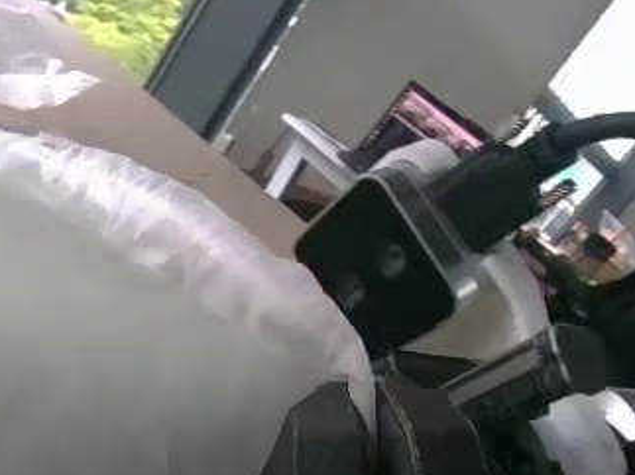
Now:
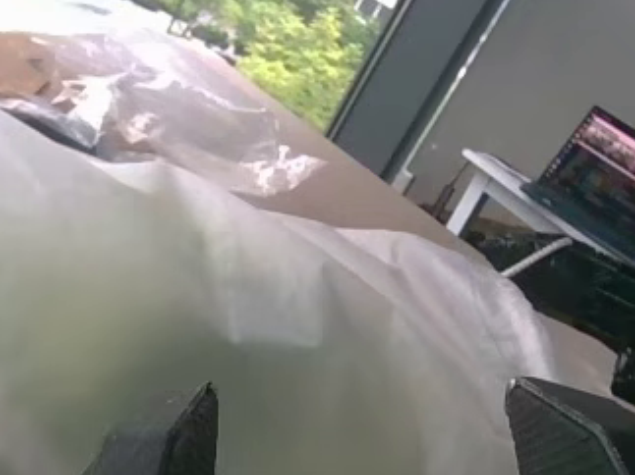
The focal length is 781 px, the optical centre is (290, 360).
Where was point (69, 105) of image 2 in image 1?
out of view
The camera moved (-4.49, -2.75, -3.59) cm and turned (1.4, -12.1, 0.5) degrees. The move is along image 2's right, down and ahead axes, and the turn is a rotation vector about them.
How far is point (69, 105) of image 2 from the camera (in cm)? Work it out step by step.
In image 1: out of view, so can't triangulate
Estimated depth ~ 38.7 cm
